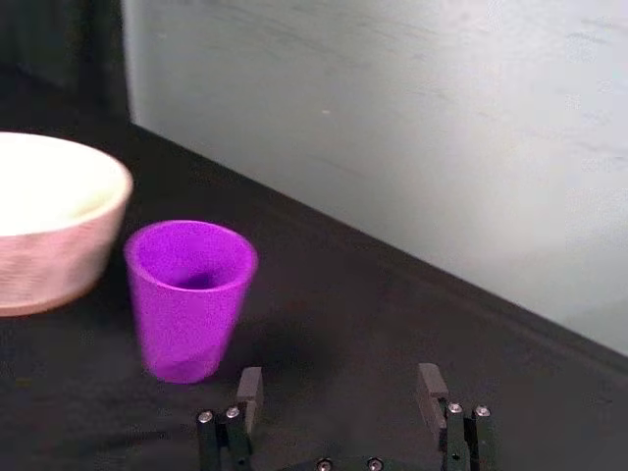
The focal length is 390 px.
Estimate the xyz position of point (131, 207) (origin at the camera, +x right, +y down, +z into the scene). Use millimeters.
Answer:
(-181, -29, 385)

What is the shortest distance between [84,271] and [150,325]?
0.073 m

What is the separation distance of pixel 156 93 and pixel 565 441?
3.148 ft

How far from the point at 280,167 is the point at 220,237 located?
602 mm

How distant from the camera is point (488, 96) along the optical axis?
60.9 centimetres

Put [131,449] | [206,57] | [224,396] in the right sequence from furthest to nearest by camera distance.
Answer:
[206,57] → [224,396] → [131,449]

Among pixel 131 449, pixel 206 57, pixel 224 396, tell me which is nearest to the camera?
pixel 131 449

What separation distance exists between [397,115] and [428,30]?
0.451ft

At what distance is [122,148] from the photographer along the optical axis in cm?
47.9

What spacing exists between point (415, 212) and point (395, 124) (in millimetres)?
168

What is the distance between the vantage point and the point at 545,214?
0.636 meters

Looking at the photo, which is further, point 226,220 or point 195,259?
point 226,220

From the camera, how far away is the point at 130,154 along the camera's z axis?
0.472 metres

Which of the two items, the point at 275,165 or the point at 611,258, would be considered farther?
the point at 275,165

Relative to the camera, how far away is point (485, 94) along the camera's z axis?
609 mm

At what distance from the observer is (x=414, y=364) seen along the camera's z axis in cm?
31.2

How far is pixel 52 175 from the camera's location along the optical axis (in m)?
0.290

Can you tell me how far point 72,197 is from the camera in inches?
11.75

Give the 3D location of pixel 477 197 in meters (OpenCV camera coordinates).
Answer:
(0.287, -0.067, 0.674)

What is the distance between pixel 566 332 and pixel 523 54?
413 mm

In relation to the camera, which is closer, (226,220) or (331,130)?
(226,220)

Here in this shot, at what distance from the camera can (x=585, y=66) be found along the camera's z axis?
1.779 ft

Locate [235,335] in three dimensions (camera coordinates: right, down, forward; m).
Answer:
(-0.058, 0.075, 0.290)
